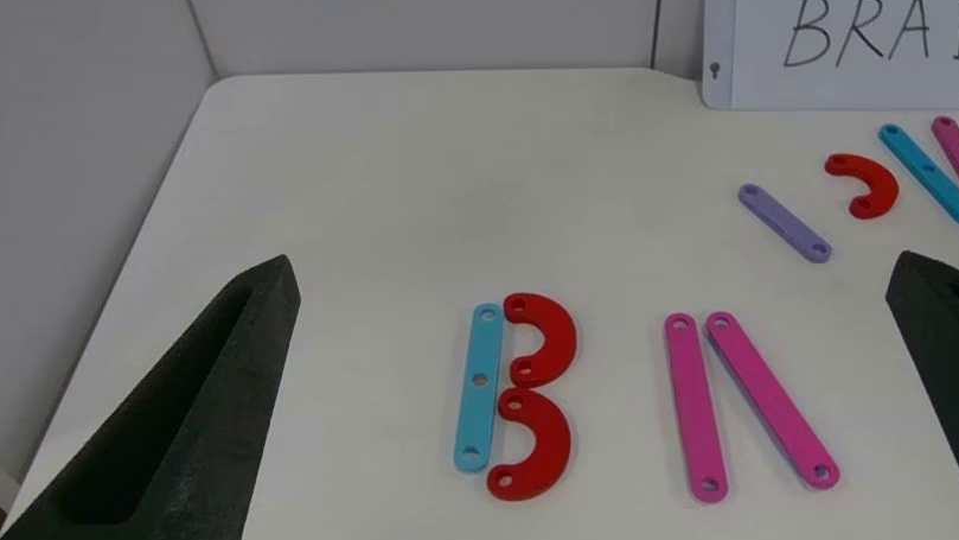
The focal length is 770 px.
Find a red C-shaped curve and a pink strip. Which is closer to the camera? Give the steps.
Red C-shaped curve: at (848, 164), depth ≈ 58.7 cm
Pink strip: at (794, 437), depth ≈ 42.3 cm
Compare the depths: 42.3 < 58.7
Answer: pink strip
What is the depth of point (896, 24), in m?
0.625
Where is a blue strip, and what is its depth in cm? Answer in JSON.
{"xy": [484, 350], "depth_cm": 46.7}
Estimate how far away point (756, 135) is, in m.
0.620
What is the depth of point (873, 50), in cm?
63.1
